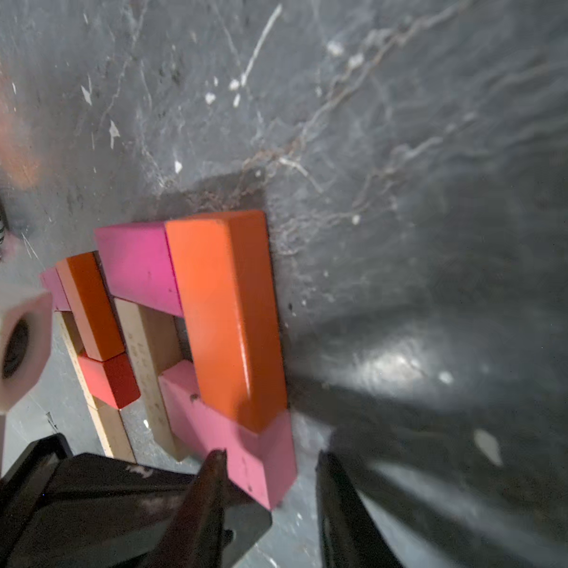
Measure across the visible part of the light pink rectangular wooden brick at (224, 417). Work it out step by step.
Real size ≈ 6.5 cm
Opposite edges: (165, 371), (296, 474)
Size in pixels = √((296 - 165)² + (474 - 371)²) = 167 px
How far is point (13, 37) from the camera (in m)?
0.180
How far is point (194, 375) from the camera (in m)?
0.128
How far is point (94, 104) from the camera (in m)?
0.138
